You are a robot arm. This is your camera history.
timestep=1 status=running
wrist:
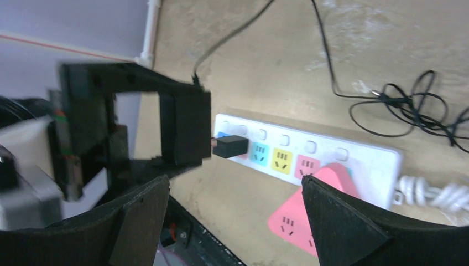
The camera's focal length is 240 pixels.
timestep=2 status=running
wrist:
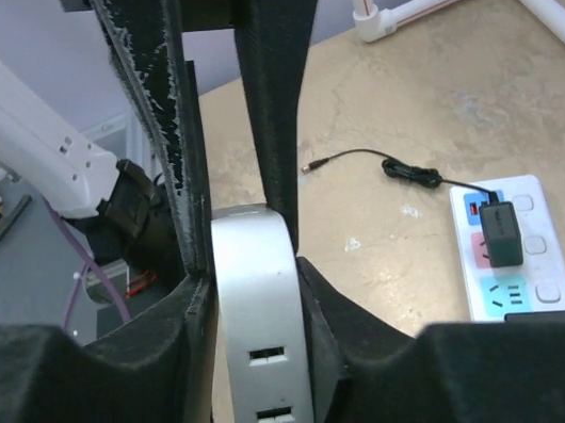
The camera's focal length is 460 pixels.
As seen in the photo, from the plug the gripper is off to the left.
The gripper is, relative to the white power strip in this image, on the left.
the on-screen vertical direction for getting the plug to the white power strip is down
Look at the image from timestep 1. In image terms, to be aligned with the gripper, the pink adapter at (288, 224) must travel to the left.
